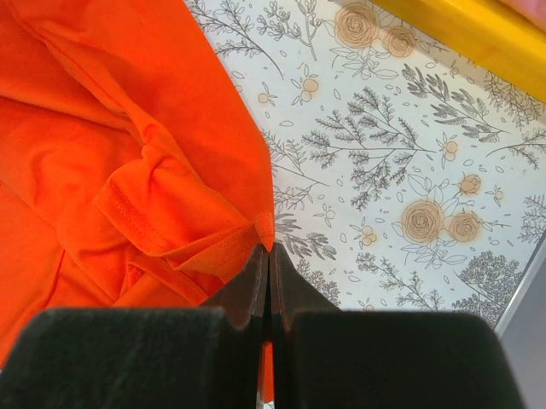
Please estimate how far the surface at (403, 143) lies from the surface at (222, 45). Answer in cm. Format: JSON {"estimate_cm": 17.9}
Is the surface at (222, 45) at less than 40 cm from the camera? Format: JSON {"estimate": true}
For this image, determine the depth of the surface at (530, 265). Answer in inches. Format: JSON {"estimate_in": 12.4}
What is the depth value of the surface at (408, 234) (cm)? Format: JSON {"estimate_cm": 30.3}
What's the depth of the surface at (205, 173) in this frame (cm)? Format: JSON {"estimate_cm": 27.1}
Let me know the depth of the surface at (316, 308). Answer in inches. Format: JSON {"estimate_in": 3.0}
